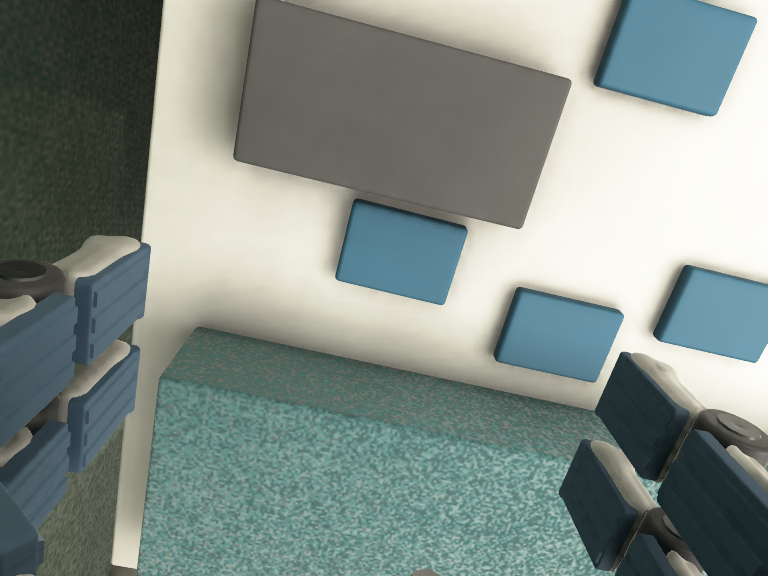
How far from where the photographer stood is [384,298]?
10.35 inches

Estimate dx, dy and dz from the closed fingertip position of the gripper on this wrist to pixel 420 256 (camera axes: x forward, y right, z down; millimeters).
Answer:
(99, 19, -38)

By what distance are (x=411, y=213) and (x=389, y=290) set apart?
0.119 ft

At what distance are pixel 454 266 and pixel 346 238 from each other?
50 mm

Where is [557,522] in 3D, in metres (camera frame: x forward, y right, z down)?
(0.248, 0.077, 0.104)

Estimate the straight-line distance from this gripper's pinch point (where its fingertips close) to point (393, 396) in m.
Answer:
0.105

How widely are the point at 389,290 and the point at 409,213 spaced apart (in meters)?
0.036

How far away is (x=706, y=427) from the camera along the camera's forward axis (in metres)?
0.115

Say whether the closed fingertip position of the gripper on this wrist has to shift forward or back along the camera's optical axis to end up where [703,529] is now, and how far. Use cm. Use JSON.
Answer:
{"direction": "back", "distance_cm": 4.3}

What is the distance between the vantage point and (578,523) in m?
0.146

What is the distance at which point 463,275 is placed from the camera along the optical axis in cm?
25.9

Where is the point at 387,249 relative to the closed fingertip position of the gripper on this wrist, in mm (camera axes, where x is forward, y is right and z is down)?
(98, 4, -41)

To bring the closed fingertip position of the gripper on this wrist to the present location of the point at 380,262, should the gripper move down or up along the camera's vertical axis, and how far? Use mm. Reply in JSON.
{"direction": "up", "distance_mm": 35}

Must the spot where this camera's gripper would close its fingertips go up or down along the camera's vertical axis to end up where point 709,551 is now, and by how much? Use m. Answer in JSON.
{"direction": "down", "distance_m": 0.024}

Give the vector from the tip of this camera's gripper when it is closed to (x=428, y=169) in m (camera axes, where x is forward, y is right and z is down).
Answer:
(0.072, 0.020, -0.071)

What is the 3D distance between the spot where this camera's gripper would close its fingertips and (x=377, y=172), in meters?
0.100

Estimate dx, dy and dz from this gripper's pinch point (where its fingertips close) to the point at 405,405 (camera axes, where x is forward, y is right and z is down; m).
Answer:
(0.098, 0.012, 0.028)

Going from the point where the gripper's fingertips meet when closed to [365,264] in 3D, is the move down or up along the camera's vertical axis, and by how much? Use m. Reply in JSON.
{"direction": "up", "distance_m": 0.034}

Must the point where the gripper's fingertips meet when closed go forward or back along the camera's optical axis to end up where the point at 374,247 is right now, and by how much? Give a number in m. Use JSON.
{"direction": "forward", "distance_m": 0.098}

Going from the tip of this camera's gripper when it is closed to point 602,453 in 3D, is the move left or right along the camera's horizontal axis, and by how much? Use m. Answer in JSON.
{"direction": "right", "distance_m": 0.061}
